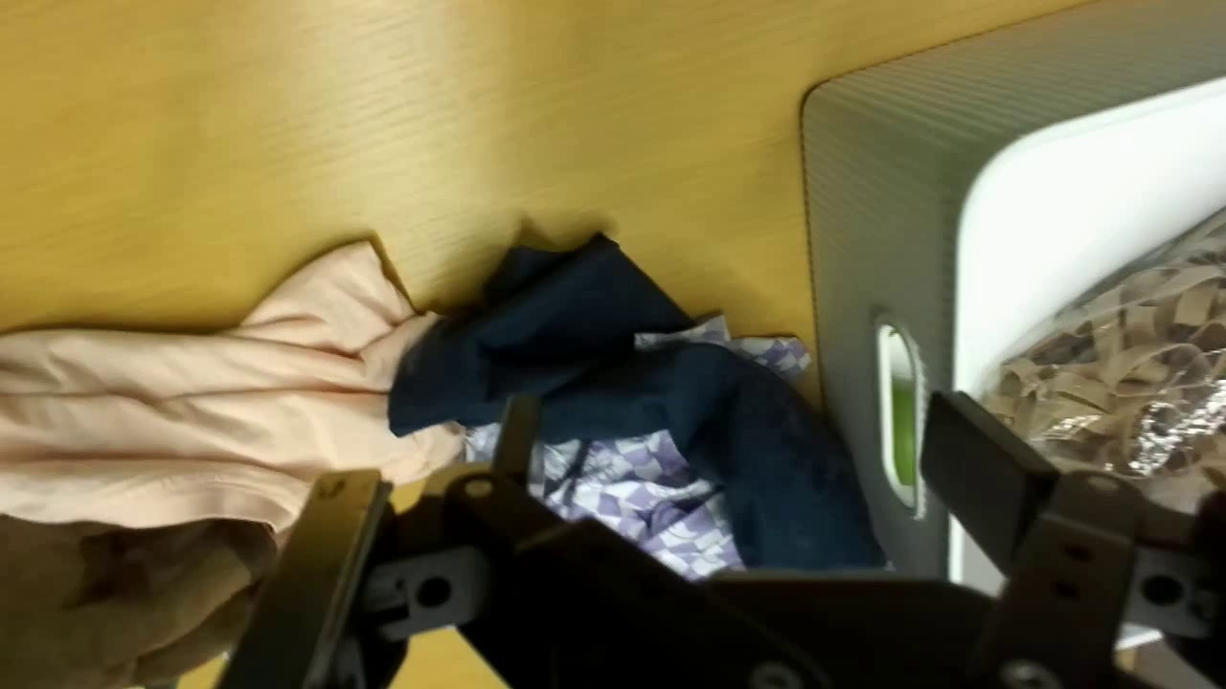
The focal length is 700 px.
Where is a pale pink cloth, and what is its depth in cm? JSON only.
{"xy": [172, 429], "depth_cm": 35.0}
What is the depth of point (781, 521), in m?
0.347
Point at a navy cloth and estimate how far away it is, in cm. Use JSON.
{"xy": [542, 345], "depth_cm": 36.6}
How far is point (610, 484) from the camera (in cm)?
37.3
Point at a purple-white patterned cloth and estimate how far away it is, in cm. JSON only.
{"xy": [624, 481], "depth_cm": 37.4}
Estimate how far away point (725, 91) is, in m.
0.353
